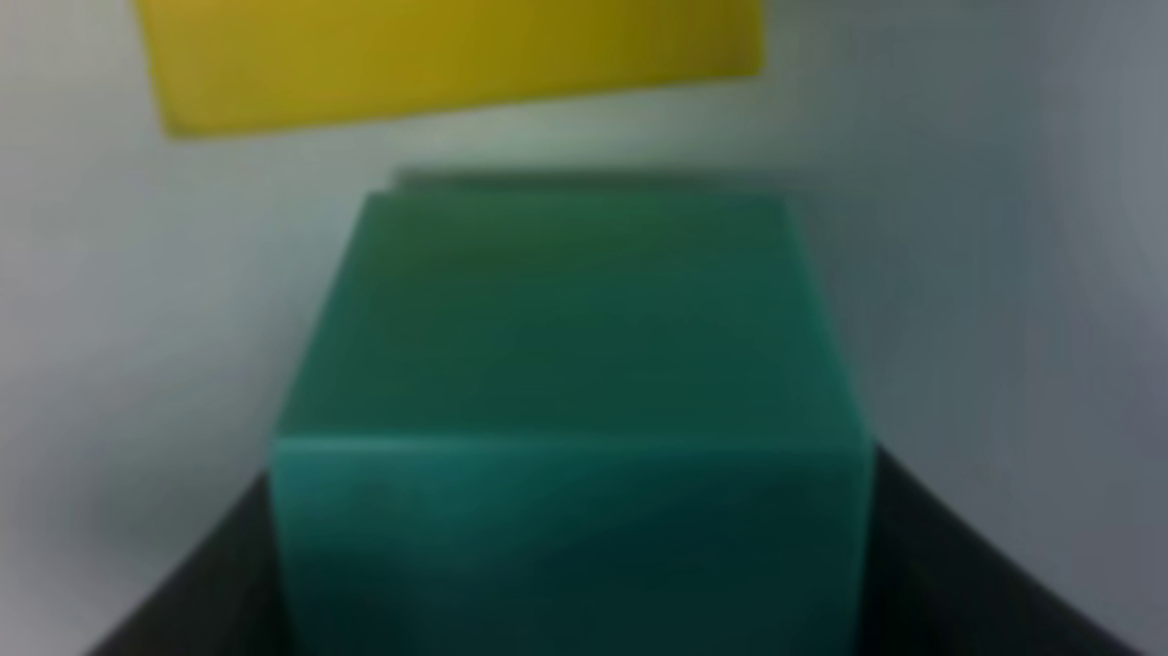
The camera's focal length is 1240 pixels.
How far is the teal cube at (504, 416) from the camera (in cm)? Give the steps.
Real size ≈ 4.1 cm
Opposite edges: (281, 416), (860, 416)
Apparent size = 860 − 281 = 579 px
Depth = focal length × real size ÷ apparent size = 1240 × 4.1 ÷ 579 = 8.8 cm
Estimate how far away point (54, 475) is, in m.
0.135
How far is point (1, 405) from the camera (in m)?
0.132
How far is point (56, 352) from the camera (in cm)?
13.0
